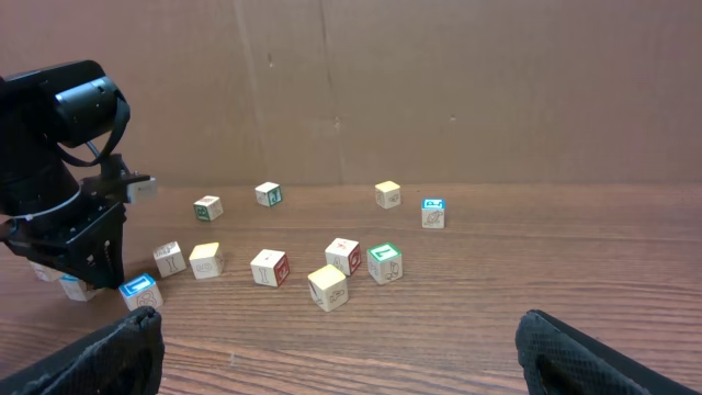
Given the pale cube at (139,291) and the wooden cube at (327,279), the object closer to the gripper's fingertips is the wooden cube.
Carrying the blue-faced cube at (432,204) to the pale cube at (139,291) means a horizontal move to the left in the frame.
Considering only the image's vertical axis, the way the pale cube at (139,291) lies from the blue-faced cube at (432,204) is down.
